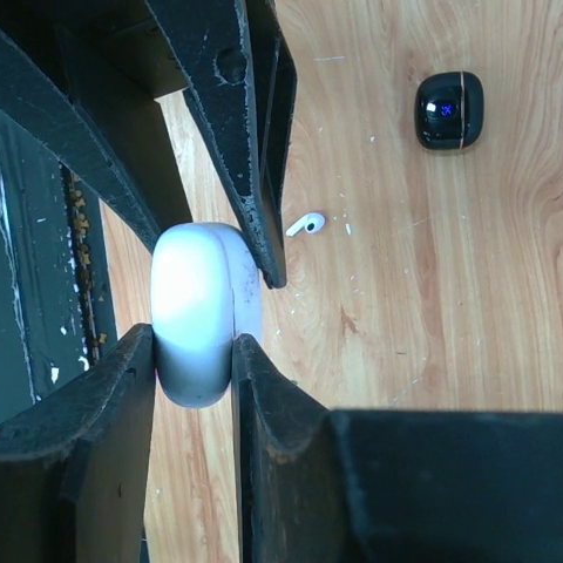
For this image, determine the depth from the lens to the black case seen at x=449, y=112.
348 millimeters
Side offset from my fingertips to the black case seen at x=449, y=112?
169 millimeters to the right
